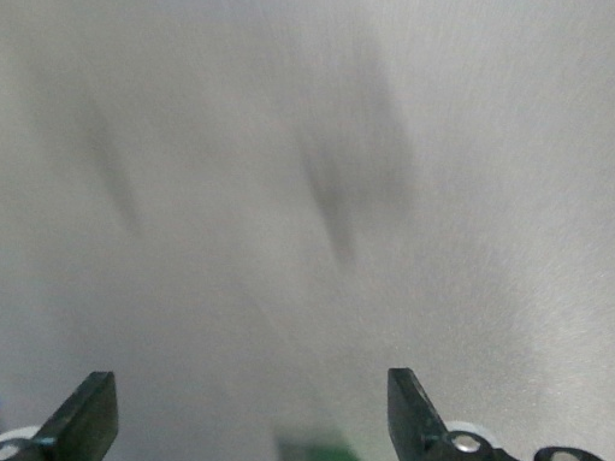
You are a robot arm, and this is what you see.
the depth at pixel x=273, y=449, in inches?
Roughly 9.4 inches from the viewpoint.
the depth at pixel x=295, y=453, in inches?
Roughly 9.3 inches from the viewpoint.
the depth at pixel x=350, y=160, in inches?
Roughly 7.4 inches from the viewpoint.
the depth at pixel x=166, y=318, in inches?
Roughly 9.0 inches from the viewpoint.
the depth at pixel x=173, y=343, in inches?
Roughly 9.1 inches from the viewpoint.
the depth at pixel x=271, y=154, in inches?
Roughly 7.6 inches from the viewpoint.
